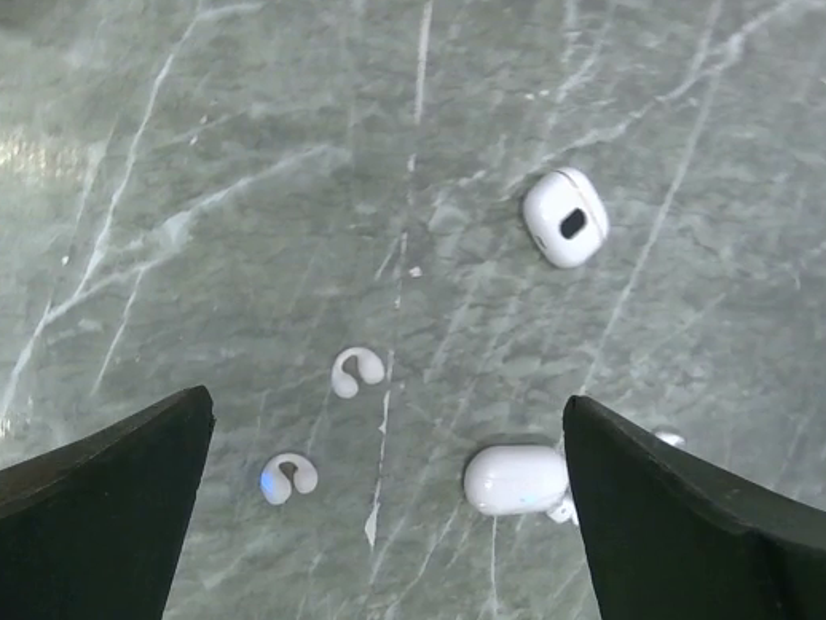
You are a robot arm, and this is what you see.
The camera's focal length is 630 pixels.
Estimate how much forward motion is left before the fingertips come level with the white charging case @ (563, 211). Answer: 0.188 m
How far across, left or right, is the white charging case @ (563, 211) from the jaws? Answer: 0.087 m right
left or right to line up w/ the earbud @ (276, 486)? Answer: left
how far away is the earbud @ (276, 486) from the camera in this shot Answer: 0.304 m
